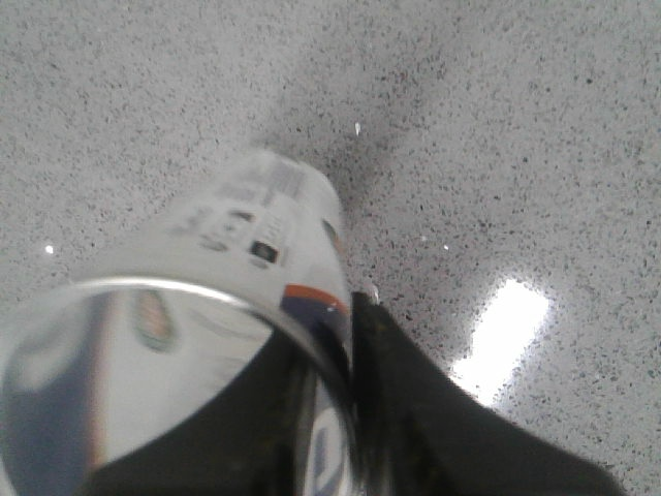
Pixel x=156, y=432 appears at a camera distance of 5 inches.
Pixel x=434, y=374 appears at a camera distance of 3 inches.
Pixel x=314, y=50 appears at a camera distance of 12 inches.
